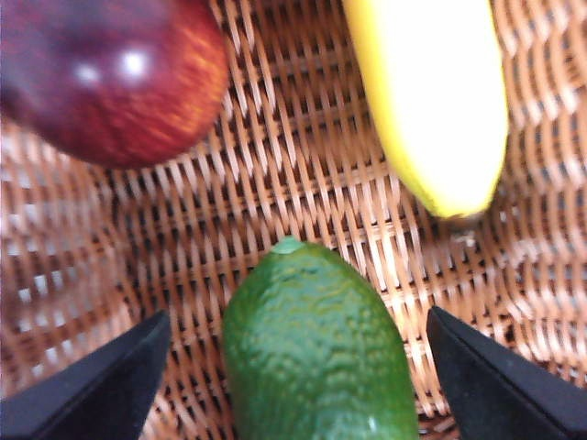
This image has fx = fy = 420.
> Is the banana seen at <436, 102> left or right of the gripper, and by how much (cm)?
3.7 centimetres to the right.
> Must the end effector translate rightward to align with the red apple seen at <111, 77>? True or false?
False.
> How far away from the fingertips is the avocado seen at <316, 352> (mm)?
Around 21 millimetres.
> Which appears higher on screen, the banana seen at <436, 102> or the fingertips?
The banana seen at <436, 102>.
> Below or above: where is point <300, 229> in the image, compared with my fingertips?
Above.
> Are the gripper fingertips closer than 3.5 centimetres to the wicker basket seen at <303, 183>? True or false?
False.
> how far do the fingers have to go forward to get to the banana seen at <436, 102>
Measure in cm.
Around 1.7 centimetres.
